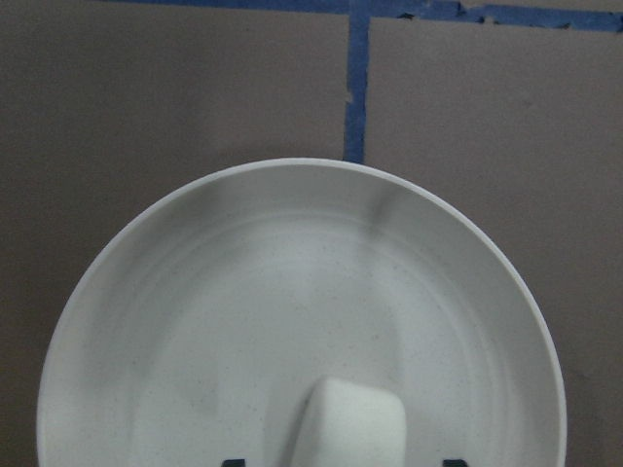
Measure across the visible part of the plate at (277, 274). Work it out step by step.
True size ≈ 17.9 cm
Edges: (63, 312), (539, 312)
Size in pixels = 539 − 63 = 476 px
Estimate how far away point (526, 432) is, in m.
0.177
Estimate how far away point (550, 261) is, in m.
0.202
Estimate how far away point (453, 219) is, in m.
0.177
